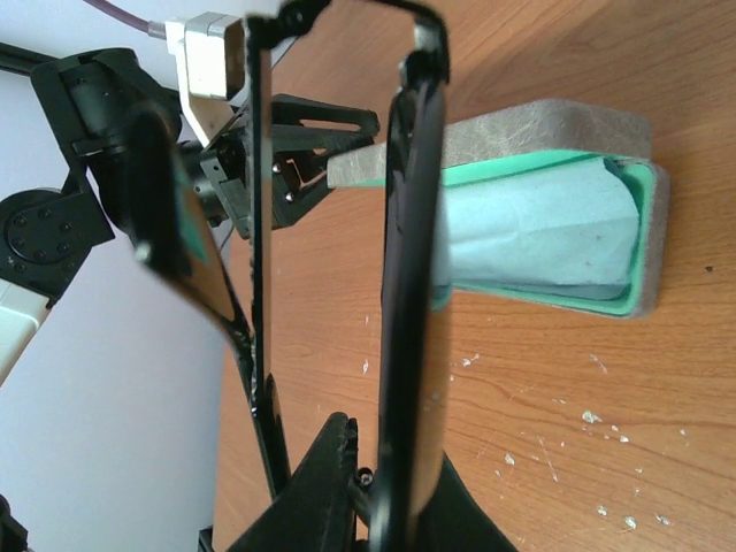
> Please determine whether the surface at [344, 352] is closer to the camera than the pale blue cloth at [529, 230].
Nope
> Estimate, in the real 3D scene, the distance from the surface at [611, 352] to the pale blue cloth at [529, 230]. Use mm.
73 mm
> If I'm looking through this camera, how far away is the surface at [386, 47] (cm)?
38.1 cm
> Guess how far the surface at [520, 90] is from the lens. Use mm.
256 mm
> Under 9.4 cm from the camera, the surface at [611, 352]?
Nope
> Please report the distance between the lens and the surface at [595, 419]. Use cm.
20.4 cm
